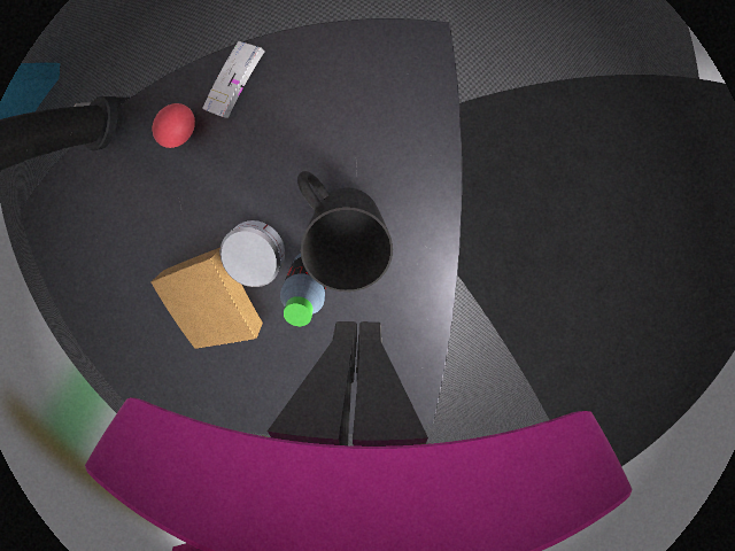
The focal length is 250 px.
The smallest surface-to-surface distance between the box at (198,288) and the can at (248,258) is 0.6 centimetres.
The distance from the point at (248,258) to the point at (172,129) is 18.9 centimetres.
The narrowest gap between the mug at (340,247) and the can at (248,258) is 4.9 centimetres.
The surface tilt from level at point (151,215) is 0°.
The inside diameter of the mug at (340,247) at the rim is 7.8 centimetres.
